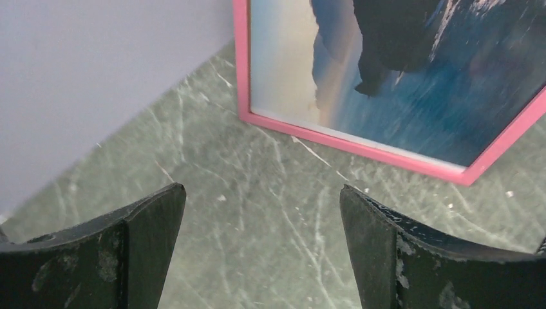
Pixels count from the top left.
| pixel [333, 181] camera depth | 50.5 centimeters |
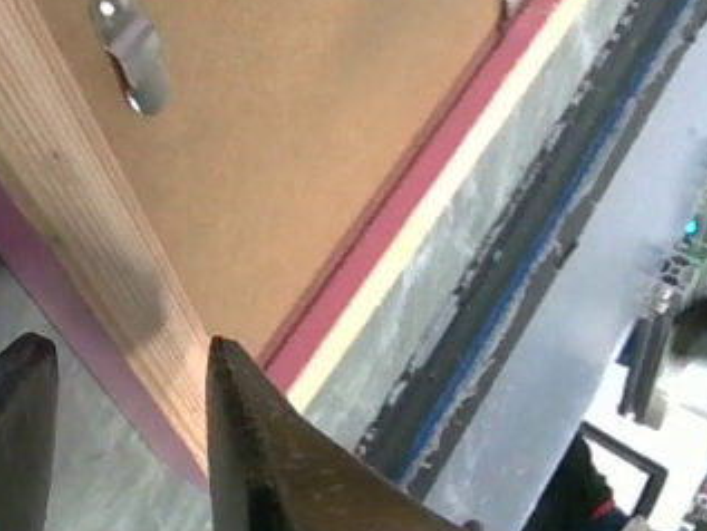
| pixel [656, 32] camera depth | 46.2 centimeters |
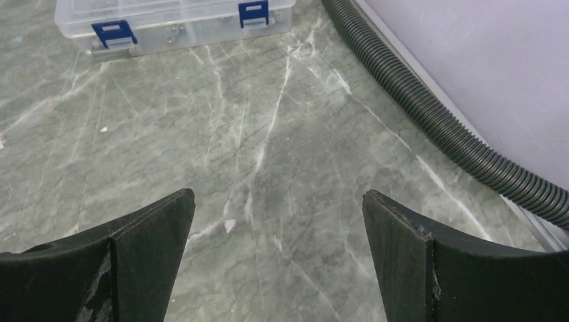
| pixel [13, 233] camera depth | 19.5 centimeters |
